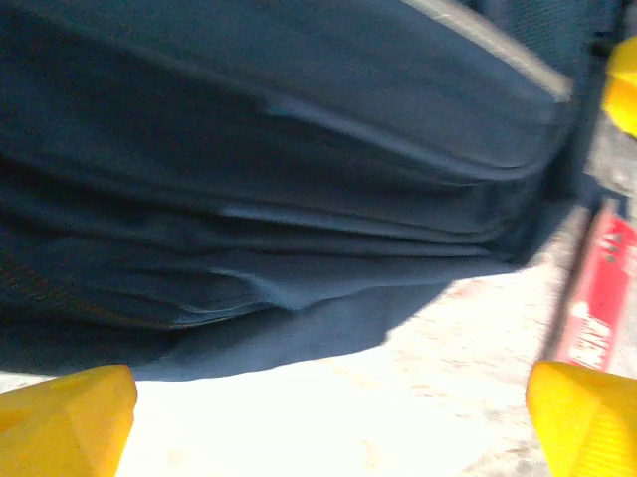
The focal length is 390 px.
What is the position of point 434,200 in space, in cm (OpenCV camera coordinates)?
(4.6, -1.6, 16.0)

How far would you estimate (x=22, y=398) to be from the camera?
0.073 metres

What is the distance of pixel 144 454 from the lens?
15.8 centimetres

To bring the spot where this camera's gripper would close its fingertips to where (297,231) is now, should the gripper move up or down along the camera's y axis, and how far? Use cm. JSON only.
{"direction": "up", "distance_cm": 3.8}

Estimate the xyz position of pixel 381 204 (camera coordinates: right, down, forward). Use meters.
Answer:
(0.022, -0.013, 0.149)

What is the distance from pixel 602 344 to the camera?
0.296m

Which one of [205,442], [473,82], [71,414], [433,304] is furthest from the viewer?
[433,304]

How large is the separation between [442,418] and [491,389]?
4.4 centimetres

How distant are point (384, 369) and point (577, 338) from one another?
6.55 inches

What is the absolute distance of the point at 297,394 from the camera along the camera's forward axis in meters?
0.189

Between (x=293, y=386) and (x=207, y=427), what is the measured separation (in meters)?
0.042

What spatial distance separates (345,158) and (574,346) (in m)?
0.247

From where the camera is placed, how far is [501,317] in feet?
0.838

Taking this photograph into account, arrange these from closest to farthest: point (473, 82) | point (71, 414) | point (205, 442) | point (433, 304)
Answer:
point (71, 414), point (473, 82), point (205, 442), point (433, 304)

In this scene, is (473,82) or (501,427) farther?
(501,427)

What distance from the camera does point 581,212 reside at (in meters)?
0.294

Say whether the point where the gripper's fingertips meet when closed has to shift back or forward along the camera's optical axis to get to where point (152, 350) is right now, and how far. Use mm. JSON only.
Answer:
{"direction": "forward", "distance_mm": 50}

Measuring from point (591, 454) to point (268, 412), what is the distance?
140 millimetres

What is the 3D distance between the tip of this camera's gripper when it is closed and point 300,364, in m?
0.100

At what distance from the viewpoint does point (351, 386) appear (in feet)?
0.667

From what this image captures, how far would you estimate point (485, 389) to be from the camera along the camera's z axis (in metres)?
0.249

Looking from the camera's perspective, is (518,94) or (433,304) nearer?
(518,94)

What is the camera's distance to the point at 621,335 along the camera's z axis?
0.325m

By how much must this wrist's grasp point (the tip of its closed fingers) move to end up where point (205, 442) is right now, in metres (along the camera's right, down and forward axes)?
(-0.053, 0.054, 0.077)

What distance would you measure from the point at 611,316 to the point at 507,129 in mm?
238

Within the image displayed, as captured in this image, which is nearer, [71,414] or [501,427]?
[71,414]

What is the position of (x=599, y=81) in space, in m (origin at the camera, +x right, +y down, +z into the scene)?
(0.145, -0.083, 0.203)
